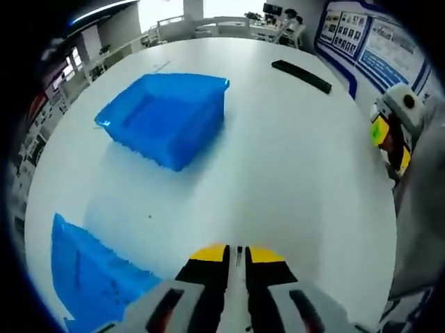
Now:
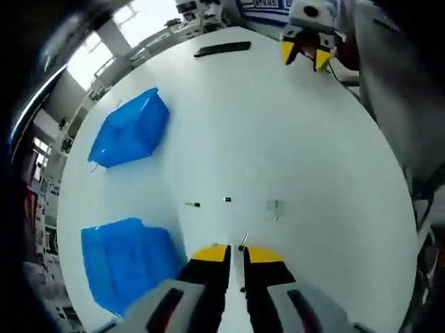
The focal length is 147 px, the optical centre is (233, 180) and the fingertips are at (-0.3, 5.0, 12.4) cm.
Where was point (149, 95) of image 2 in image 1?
[216, 84]
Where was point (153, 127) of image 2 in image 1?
[203, 129]
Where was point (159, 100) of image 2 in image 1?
[224, 99]
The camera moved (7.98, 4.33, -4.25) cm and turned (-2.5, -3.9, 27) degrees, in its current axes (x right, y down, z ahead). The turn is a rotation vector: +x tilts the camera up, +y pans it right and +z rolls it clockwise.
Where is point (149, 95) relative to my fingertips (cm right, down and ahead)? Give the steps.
Same point in image 1: (216, 84)
Lens distortion: too large to triangulate
Depth: about 19.8 cm
Right of the camera: about -15.1 cm
Down from the camera: about -15.3 cm
From the fingertips = (right, down, depth) - fingertips = (-15.1, -15.3, 19.8) - (-0.3, 5.0, 12.4) = (-14.8, -20.3, 7.4) cm
If I closed now, would that point be between the fingertips? no
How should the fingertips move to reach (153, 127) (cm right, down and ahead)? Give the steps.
Same point in image 1: (203, 129)
Lens distortion: too large to triangulate
Depth: about 19.4 cm
Right of the camera: about -12.5 cm
Down from the camera: about -8.2 cm
From the fingertips = (right, down, depth) - fingertips = (-12.5, -8.2, 19.4) - (-0.3, 5.0, 12.4) = (-12.2, -13.2, 7.0) cm
If I closed now, would that point be between the fingertips? no
